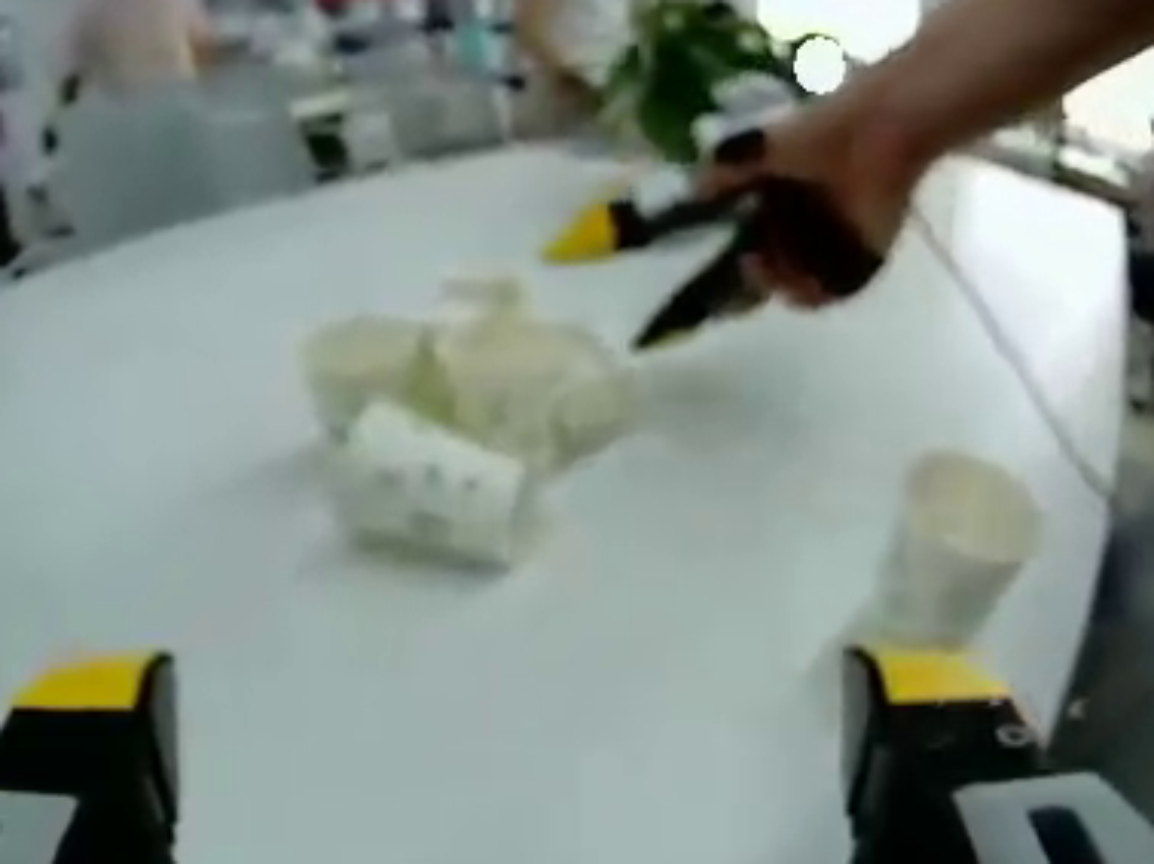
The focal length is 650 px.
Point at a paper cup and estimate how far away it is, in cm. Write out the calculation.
Position in the image: (410, 483)
Edge pixels: (410, 547), (459, 439)
Size in the image = sqrt((459 - 410)**2 + (547 - 439)**2) = 119 px
Real size ~ 6.0 cm
Distance = focal length * real size / size in the image = 650 * 6.0 / 119 = 32.8 cm
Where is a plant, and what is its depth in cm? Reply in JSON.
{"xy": [694, 44], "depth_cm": 70.6}
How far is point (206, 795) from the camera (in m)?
0.208
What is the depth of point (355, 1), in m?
4.469
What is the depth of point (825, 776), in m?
0.200
